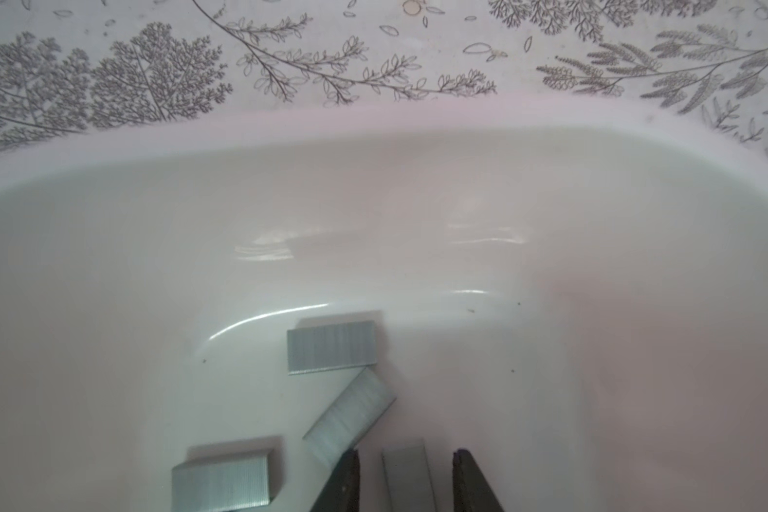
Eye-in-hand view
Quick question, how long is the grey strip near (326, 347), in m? ~0.027 metres
